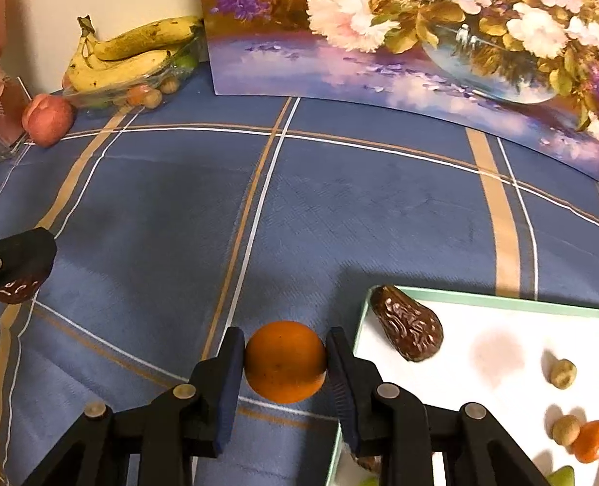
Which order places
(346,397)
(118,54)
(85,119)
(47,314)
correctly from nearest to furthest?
(346,397)
(47,314)
(118,54)
(85,119)

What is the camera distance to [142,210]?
0.771 feet

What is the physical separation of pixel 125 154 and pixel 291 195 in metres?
0.193

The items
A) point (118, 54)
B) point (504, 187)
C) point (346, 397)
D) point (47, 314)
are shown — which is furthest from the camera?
point (118, 54)

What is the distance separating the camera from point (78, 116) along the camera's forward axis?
0.335m

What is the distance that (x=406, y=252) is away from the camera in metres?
0.207

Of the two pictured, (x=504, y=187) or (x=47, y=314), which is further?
(x=504, y=187)

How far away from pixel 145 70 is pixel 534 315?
45.7 centimetres

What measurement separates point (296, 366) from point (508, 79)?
335 millimetres

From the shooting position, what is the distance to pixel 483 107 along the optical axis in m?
0.256

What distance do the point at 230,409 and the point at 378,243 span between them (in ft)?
0.535

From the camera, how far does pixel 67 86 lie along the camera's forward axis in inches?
11.29

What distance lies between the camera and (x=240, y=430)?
157mm

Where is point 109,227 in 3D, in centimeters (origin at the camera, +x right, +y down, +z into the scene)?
(-17.1, -1.6, 22.9)

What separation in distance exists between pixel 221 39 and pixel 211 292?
264mm

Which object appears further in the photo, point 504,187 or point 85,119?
point 85,119

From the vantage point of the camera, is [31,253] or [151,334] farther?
[151,334]

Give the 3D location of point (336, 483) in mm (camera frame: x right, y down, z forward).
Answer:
(26, 146, 137)

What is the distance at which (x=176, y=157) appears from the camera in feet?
0.863

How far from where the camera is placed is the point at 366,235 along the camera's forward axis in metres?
0.215

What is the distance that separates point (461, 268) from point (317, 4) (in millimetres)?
268

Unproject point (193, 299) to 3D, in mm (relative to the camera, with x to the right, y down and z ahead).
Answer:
(-75, 39, 198)

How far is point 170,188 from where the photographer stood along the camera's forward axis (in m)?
0.244
